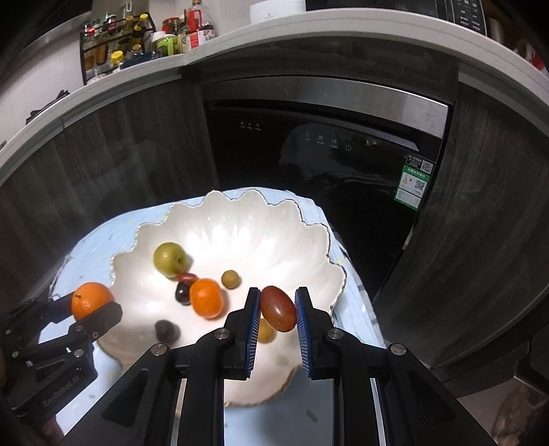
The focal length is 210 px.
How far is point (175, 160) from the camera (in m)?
0.57
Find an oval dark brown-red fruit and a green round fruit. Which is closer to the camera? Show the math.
Oval dark brown-red fruit: pixel (277, 307), depth ≈ 11.4 cm
Green round fruit: pixel (170, 257), depth ≈ 24.9 cm
Comparison: 11.4 < 24.9
Closer: oval dark brown-red fruit
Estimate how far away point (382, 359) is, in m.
0.06
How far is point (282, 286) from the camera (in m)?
0.25
